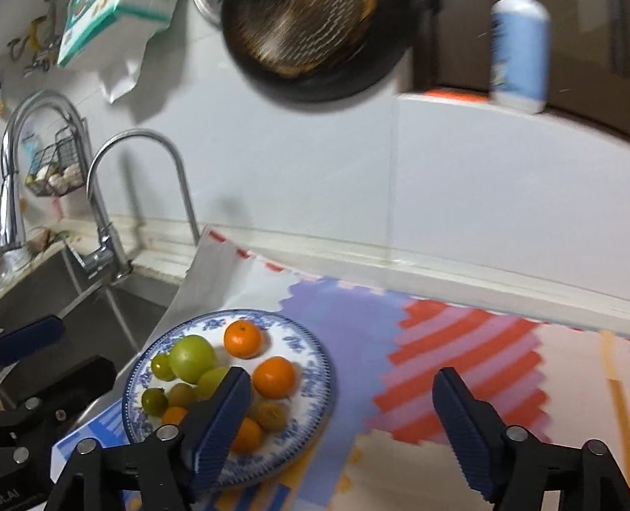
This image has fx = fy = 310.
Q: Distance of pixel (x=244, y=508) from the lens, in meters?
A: It's 0.173 m away.
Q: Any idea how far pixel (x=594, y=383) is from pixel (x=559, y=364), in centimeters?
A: About 5.5 cm, straight-line.
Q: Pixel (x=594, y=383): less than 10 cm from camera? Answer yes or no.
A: No.
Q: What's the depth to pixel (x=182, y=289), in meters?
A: The depth is 0.355 m.
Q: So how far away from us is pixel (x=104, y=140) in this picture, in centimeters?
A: Roughly 51.7 cm.
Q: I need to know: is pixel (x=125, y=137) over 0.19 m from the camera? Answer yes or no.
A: Yes.
